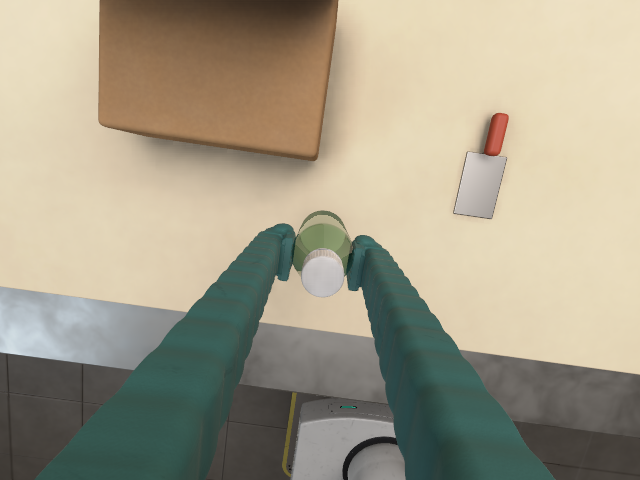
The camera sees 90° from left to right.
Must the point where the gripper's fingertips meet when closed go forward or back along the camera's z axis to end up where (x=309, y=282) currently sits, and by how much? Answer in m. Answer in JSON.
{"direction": "back", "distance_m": 0.097}

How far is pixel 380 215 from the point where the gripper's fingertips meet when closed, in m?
0.15

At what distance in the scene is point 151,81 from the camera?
0.31 meters

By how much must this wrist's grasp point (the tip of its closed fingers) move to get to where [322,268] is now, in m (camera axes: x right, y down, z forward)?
(0.000, 0.003, -0.099)

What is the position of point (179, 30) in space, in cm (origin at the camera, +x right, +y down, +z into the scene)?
(-13.1, -19.6, 30.1)

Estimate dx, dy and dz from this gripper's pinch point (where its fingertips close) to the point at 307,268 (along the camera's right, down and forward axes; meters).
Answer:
(-0.009, 0.003, -0.099)

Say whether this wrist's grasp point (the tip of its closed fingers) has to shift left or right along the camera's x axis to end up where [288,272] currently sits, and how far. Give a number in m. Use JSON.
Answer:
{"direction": "left", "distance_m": 0.028}

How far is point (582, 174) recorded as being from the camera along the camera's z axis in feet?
1.35

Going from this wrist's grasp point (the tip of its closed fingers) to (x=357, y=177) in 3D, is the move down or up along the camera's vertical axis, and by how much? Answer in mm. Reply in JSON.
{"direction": "up", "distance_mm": 95}

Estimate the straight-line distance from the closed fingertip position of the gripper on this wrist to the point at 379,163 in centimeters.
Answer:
17.3

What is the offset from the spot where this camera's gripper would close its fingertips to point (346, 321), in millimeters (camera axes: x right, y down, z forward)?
(36, 99, 149)

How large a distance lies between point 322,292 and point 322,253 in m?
0.03

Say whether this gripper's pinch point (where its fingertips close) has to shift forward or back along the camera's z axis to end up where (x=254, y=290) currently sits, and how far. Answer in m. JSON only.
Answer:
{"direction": "back", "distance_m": 0.150}

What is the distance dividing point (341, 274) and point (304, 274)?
2.3 centimetres

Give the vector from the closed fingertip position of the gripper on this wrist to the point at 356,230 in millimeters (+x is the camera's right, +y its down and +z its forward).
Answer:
(47, -27, 125)

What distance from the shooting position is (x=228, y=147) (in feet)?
1.21

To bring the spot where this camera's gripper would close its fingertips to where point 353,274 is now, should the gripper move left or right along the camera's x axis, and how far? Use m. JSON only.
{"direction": "right", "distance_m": 0.027}

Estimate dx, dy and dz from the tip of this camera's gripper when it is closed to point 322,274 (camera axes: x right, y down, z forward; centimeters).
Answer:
(0.0, 0.7, -9.8)

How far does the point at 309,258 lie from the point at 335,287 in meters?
0.03

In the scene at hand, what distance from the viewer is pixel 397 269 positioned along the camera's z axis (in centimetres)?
22.4
